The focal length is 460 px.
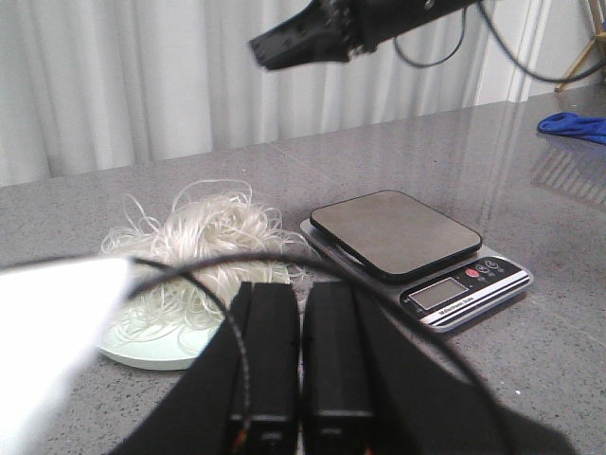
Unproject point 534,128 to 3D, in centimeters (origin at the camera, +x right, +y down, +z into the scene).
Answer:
(46.7, -15.8, 94.7)

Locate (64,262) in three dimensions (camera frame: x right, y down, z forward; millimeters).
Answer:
(-241, 56, 471)

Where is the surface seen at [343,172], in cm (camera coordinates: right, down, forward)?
(6.1, -5.3, 71.6)

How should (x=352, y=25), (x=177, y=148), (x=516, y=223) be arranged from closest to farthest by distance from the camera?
1. (x=352, y=25)
2. (x=516, y=223)
3. (x=177, y=148)

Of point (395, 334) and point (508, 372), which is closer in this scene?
point (395, 334)

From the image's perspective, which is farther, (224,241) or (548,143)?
(548,143)

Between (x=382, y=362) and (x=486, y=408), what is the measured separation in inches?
0.67

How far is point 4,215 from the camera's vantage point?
0.554m

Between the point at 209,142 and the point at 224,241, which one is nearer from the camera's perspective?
the point at 224,241

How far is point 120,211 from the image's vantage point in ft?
1.873

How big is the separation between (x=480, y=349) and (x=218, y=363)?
1.156ft

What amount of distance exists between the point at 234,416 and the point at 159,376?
30.4 cm

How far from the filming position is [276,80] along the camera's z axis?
783 mm

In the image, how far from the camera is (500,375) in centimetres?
35.5

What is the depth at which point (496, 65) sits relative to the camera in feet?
3.523

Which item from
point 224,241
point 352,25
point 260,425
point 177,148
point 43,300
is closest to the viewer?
point 260,425

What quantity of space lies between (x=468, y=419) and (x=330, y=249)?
403 mm

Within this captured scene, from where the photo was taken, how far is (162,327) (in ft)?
1.250

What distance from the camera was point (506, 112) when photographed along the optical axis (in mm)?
1051

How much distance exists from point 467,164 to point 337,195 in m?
0.255

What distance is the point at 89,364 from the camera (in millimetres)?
352

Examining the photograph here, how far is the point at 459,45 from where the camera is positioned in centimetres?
99.4

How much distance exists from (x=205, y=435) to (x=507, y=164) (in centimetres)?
78.6
